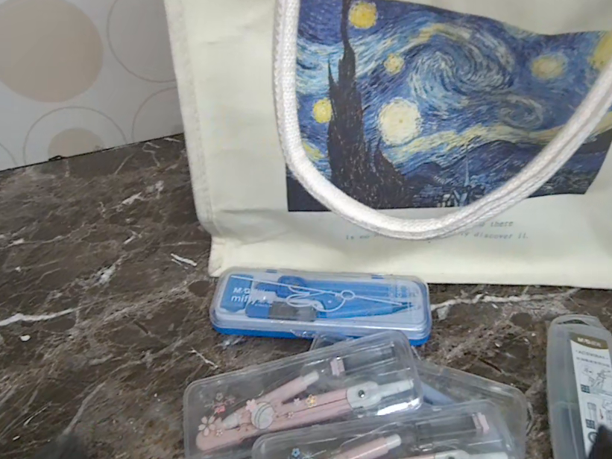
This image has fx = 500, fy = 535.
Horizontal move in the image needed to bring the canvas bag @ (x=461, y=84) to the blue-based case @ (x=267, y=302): left.
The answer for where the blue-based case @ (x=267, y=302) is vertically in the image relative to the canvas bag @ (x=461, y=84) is down.
